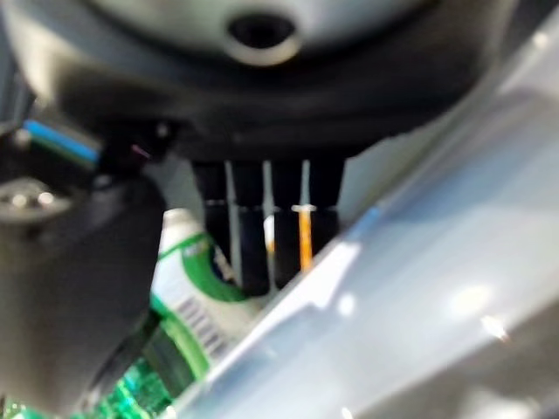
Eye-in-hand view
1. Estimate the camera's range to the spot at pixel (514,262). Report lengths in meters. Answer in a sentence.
The spot at pixel (514,262) is at a depth of 0.075 m.
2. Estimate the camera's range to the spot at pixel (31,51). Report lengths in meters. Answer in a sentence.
The spot at pixel (31,51) is at a depth of 0.044 m.
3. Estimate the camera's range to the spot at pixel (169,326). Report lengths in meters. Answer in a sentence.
The spot at pixel (169,326) is at a depth of 0.093 m.
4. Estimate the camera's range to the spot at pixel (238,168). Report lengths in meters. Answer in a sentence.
The spot at pixel (238,168) is at a depth of 0.119 m.
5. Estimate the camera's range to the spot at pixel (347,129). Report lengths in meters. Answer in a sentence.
The spot at pixel (347,129) is at a depth of 0.061 m.
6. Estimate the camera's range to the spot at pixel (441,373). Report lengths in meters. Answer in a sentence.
The spot at pixel (441,373) is at a depth of 0.081 m.
